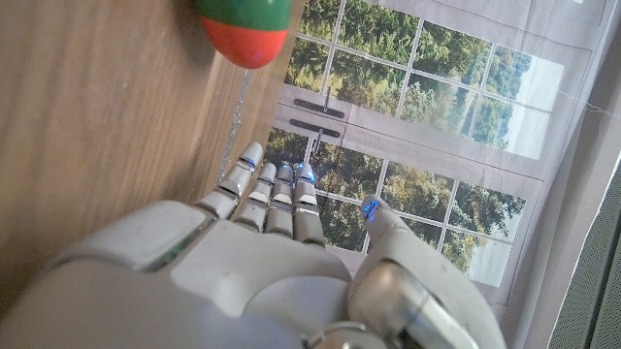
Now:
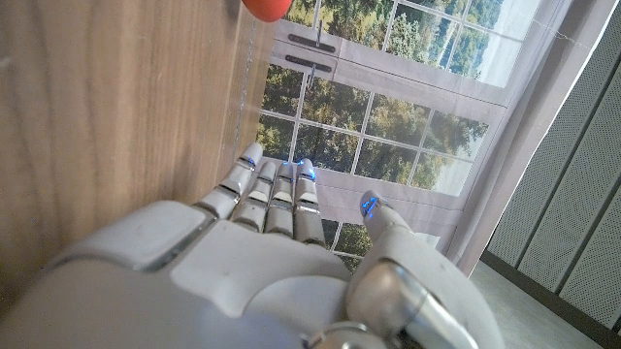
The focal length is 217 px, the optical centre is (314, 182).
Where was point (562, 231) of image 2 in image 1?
out of view
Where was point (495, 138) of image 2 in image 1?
[534, 215]
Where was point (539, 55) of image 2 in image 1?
[571, 127]
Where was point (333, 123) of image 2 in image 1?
[341, 192]
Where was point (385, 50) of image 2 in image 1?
[399, 117]
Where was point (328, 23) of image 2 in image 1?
[337, 89]
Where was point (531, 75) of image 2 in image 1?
[566, 146]
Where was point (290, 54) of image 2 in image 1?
[295, 118]
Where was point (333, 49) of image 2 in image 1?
[341, 115]
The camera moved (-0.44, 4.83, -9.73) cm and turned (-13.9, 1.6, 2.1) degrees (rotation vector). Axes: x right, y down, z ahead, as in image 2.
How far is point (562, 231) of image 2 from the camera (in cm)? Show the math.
Same point in image 1: out of view, so can't triangulate
Estimated depth ≈ 108.1 cm
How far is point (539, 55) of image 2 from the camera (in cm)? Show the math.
Same point in image 1: (571, 127)
Lens distortion: small, but non-square pixels can throw off triangulation
Estimated depth ≈ 63.4 cm
